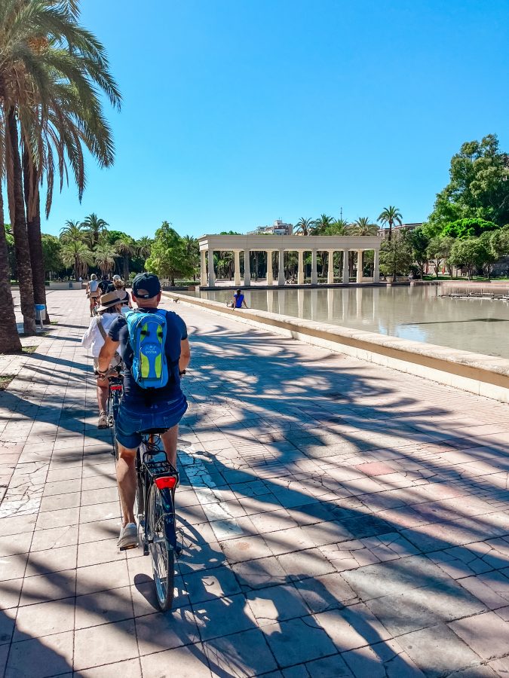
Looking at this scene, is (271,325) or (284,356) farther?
(271,325)

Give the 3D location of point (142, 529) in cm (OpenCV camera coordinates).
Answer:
(-80, 137, 332)

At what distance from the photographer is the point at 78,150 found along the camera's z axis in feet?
43.8

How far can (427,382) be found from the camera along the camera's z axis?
771 centimetres

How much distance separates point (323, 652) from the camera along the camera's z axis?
7.75ft

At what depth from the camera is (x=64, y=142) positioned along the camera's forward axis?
12750 mm

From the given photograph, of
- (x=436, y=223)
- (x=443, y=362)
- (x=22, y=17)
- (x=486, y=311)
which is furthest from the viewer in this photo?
(x=436, y=223)

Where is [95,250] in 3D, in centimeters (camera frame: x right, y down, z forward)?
(-2479, -1381, 7238)

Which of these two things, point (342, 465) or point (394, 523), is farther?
point (342, 465)

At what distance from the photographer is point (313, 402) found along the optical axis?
268 inches

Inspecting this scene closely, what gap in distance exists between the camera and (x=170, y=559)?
2547 millimetres

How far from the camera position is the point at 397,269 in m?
70.1

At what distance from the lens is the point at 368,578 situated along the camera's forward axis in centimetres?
292

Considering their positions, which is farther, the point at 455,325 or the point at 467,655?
the point at 455,325

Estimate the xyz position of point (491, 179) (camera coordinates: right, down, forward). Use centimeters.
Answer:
(3498, -2356, 6862)

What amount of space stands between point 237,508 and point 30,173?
11.6 meters

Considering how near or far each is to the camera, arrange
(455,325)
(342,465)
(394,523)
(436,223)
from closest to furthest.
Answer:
(394,523), (342,465), (455,325), (436,223)

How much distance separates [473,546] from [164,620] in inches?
83.0

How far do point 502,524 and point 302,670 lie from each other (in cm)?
203

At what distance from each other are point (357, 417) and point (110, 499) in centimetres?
330

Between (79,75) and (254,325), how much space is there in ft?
29.6

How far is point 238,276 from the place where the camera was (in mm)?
63719

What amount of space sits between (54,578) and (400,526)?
96.0 inches
